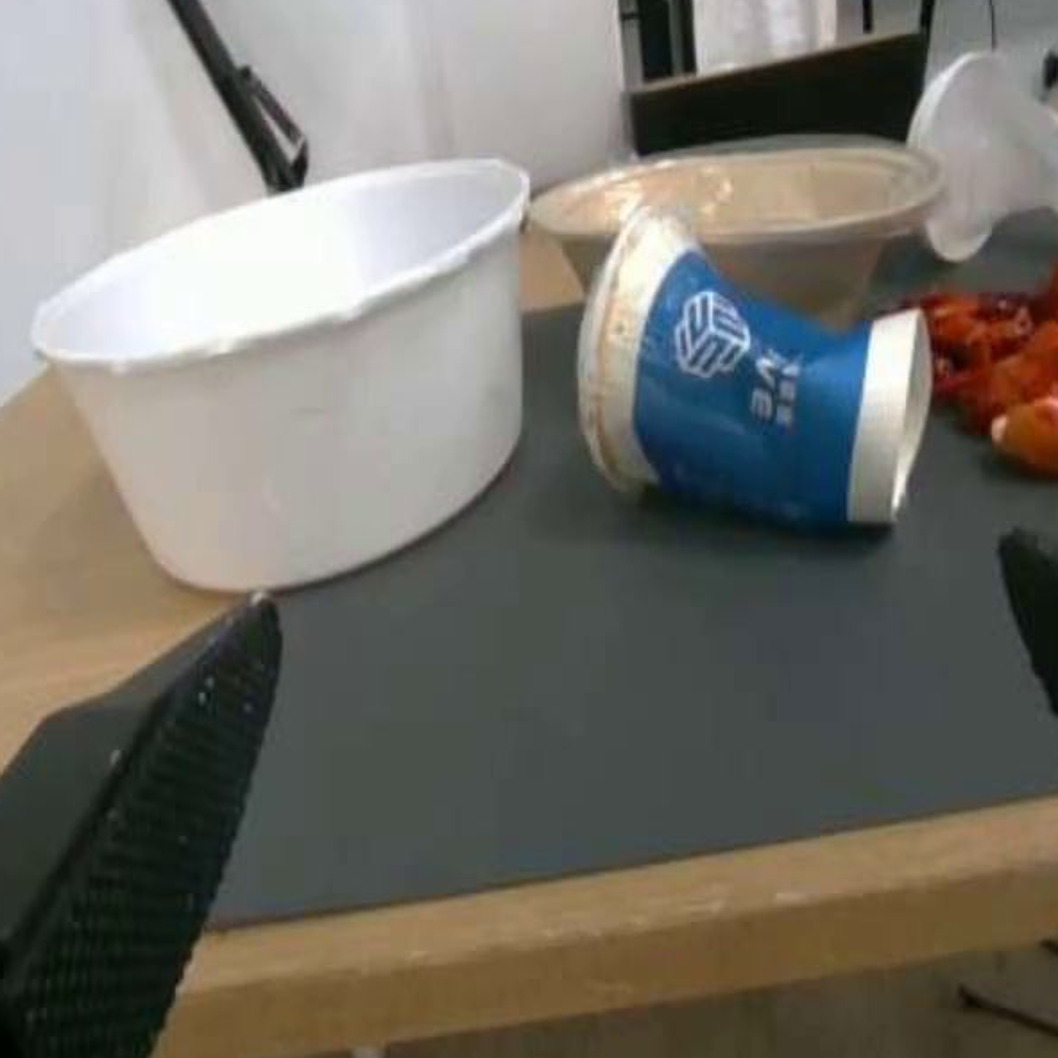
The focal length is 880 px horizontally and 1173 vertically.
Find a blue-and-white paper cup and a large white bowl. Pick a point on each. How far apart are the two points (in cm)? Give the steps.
Blue-and-white paper cup: at (720, 396), depth ~ 30.9 cm
Large white bowl: at (290, 375), depth ~ 32.0 cm
Gap in the image plane ~ 15.6 cm
Depth gap = 32.0 - 30.9 = 1.1 cm
Total distance = sqrt(gap in the image plane**2 + depth gap**2) = sqrt(15.6**2 + 1.1**2) = 15.6 cm
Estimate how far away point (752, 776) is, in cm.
24.6
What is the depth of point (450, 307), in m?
0.346
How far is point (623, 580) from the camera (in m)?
0.330
